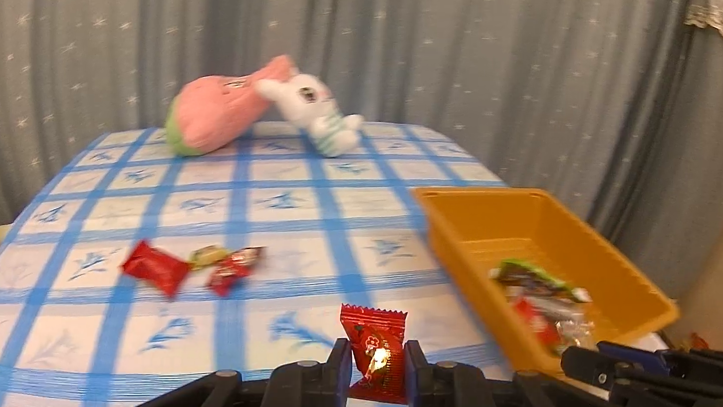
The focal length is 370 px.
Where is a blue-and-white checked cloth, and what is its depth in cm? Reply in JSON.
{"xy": [85, 341], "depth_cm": 24.4}
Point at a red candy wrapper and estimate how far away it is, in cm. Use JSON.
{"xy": [373, 332], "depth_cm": 14.6}
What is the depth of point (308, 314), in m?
0.323
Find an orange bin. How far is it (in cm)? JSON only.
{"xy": [476, 228], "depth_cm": 45.2}
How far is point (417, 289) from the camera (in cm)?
37.2
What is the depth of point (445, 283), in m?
0.386
